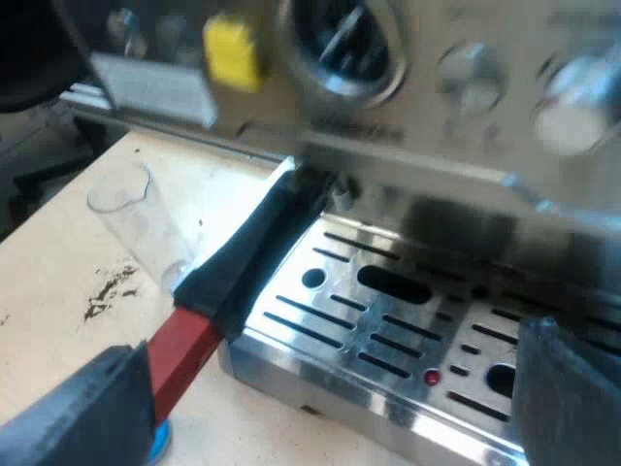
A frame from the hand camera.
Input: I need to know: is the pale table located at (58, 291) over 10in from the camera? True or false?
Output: true
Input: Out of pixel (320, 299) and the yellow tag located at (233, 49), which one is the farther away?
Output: pixel (320, 299)
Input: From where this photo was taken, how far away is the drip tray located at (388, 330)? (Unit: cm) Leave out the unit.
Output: 37.7
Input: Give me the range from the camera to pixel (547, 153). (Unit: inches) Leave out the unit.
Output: 6.7
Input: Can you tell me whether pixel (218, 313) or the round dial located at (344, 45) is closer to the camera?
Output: round dial located at (344, 45)
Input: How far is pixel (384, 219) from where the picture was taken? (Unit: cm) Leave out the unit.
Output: 42.7
